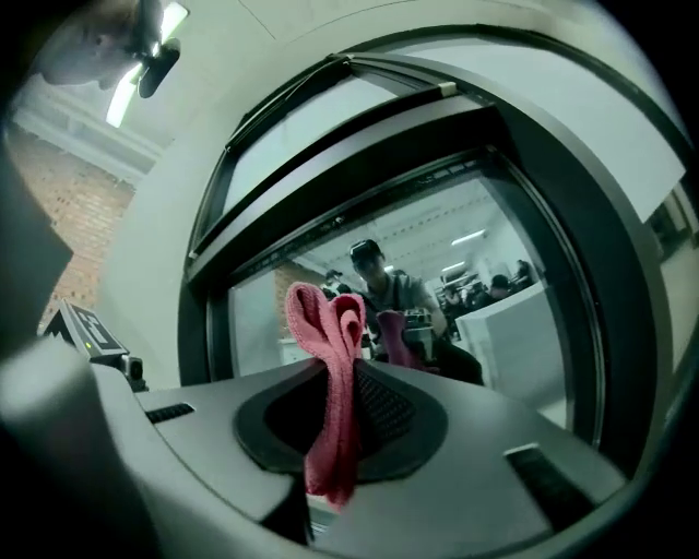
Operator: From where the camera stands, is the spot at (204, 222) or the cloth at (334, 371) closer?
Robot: The cloth at (334, 371)
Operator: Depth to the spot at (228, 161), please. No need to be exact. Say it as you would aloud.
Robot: Sixty-eight centimetres
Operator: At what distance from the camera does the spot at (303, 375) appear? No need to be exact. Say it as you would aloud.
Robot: Eight centimetres
